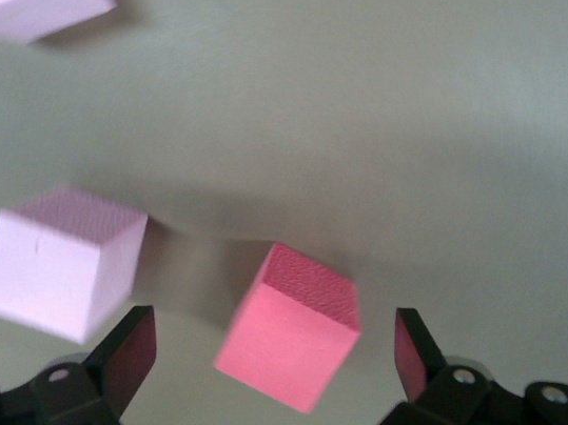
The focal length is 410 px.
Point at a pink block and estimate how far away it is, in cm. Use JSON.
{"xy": [60, 262], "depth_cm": 22.2}
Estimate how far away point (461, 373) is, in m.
0.105
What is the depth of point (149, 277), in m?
0.286
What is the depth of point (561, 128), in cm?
24.2
